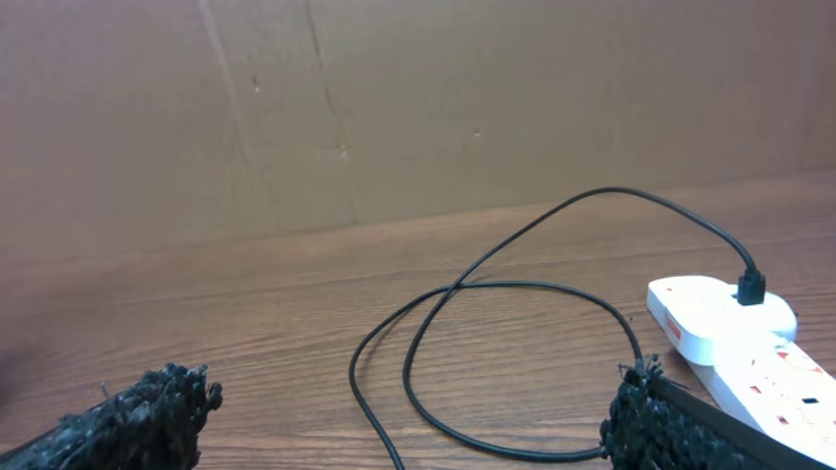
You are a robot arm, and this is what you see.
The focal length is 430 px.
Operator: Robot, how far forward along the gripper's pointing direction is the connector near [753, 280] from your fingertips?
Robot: About 0.161 meters.
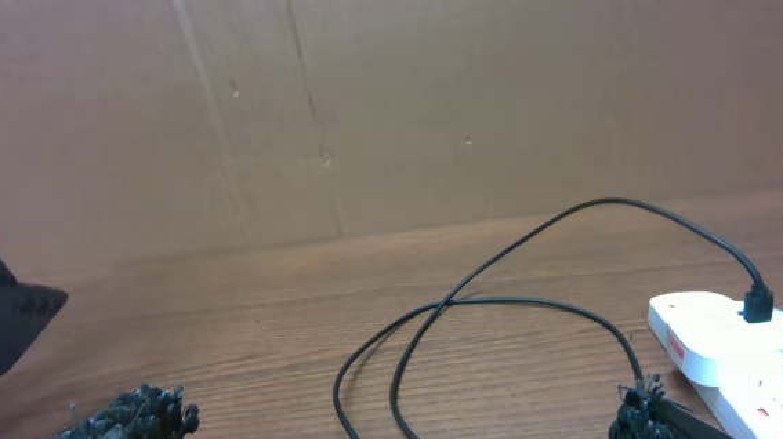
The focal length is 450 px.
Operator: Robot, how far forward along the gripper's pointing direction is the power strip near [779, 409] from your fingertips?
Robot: About 0.124 meters.
